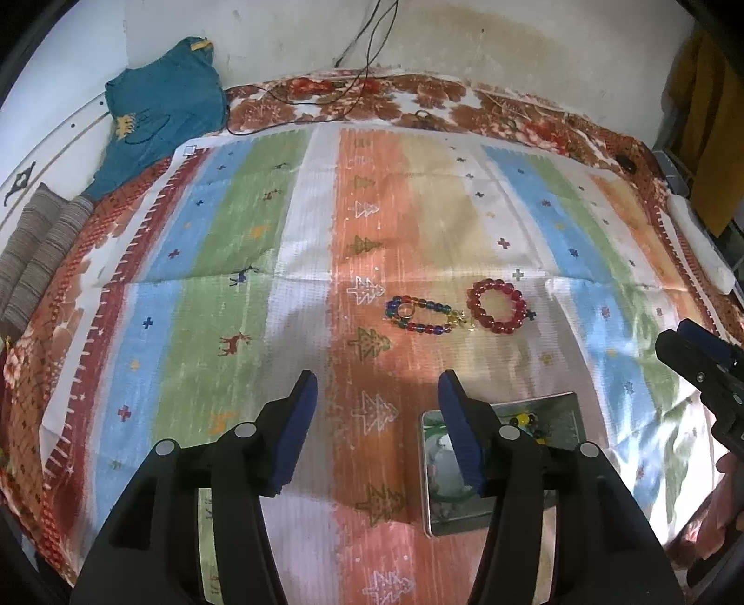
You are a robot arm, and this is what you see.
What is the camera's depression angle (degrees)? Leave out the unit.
57

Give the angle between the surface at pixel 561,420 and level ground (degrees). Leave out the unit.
88

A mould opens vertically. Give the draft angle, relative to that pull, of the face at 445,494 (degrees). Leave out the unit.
89

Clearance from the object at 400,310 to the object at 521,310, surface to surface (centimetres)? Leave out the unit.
1.2

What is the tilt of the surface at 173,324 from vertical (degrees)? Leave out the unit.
90

